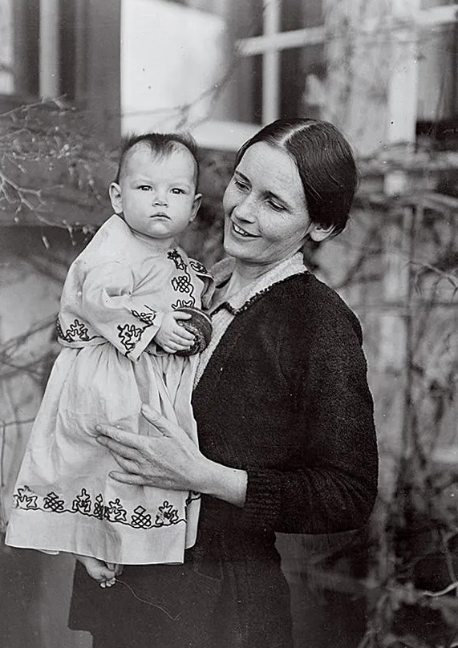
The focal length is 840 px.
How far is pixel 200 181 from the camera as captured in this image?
1211 mm

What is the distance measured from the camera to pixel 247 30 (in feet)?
4.07

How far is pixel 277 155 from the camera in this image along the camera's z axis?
1.14 m

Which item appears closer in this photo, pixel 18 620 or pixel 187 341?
pixel 187 341

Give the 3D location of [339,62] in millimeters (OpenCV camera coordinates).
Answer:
(161, -382, 1228)

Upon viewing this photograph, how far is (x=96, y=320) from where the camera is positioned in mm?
1136

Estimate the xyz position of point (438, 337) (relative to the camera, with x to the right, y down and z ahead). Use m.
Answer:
(0.31, 0.02, 1.26)

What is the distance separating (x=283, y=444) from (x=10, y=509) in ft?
1.46

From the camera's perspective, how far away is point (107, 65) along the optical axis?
4.13ft

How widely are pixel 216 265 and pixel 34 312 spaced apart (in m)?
0.29

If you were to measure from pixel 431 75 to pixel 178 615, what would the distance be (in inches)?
34.3

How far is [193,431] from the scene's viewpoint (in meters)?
1.16

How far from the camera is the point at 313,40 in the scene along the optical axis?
123 centimetres

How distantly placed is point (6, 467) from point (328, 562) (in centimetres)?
52

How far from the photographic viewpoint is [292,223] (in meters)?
1.14

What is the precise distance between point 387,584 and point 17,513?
572 mm

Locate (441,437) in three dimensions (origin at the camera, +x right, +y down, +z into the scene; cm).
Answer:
(32, 17, 127)

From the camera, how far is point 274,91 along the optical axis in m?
1.24

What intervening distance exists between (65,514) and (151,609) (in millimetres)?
199
